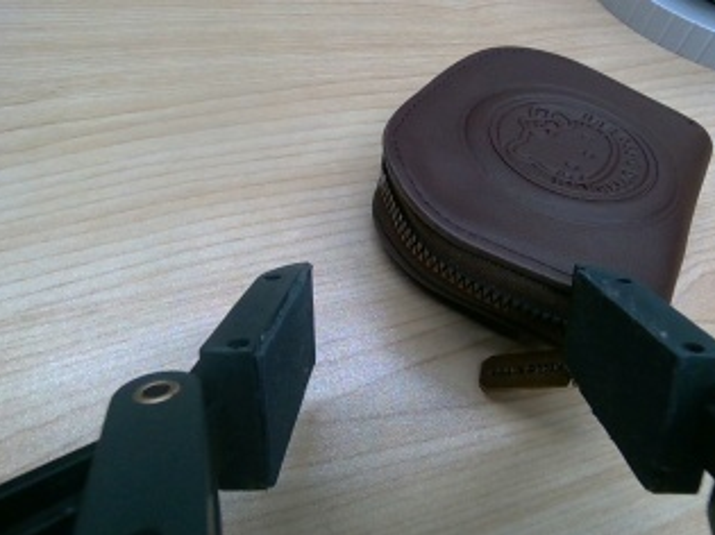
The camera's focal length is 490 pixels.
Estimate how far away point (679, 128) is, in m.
0.159
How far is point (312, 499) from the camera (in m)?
0.107
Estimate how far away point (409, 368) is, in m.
0.128
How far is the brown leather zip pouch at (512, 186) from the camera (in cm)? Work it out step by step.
Real span ≈ 8.4 cm
Endpoints: (384, 148), (686, 239)
Span in pixels = √((686 − 384)² + (239 − 148)²) = 315 px
Depth = focal length × real span ÷ span in pixels = 490 × 8.4 ÷ 315 = 13.1 cm
